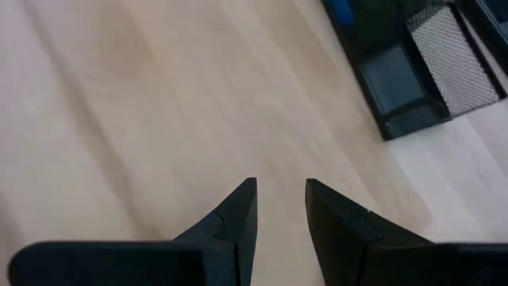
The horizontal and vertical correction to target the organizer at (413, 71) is 6.2 inches to the right and 1.3 inches up.
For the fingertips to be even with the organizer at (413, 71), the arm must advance 7.2 inches.
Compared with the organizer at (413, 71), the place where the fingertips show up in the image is lower.
